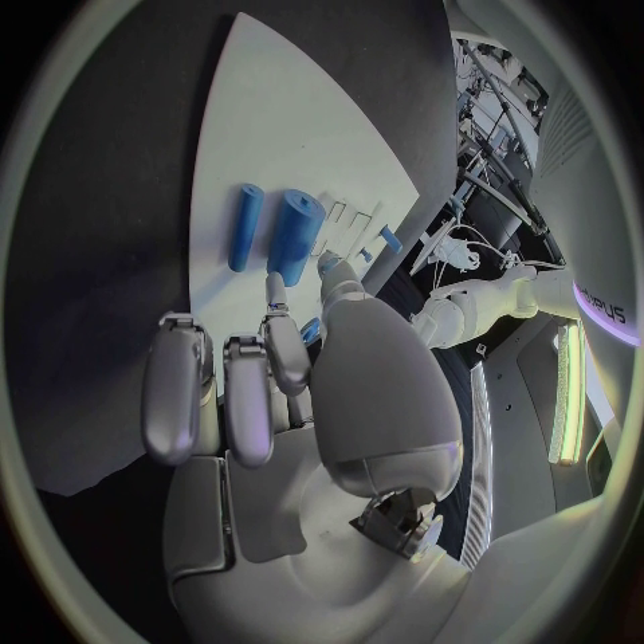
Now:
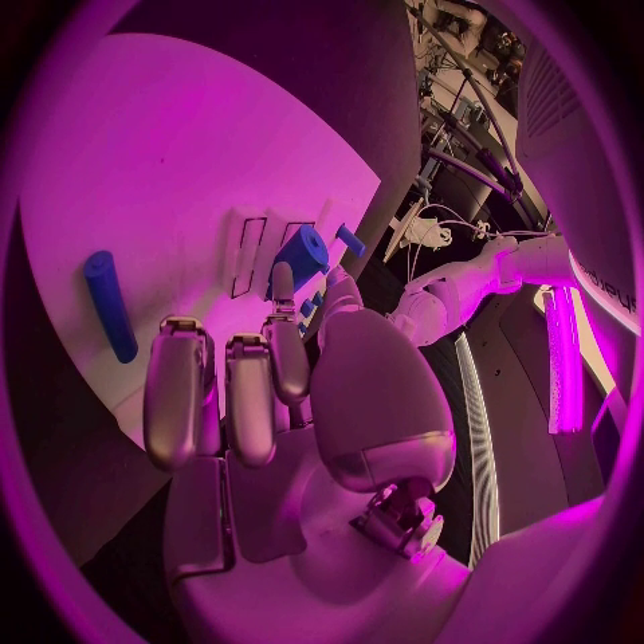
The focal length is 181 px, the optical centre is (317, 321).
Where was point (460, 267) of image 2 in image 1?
[482, 285]
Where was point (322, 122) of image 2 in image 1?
[386, 144]
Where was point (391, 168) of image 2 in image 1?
[428, 184]
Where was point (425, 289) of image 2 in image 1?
[448, 297]
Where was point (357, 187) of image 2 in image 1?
[399, 195]
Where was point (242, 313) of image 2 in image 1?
[304, 273]
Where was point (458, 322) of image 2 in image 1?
[474, 332]
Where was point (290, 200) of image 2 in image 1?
[356, 195]
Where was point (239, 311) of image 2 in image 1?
[302, 271]
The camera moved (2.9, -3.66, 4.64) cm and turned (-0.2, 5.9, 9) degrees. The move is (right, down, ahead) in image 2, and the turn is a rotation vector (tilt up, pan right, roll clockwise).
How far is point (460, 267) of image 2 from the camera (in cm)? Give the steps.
Match in image 1: (482, 285)
Lens distortion: too large to triangulate
Depth ≈ 31.0 cm
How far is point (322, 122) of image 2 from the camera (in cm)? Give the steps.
Match in image 1: (386, 144)
Lens distortion: too large to triangulate
Depth ≈ 10.5 cm
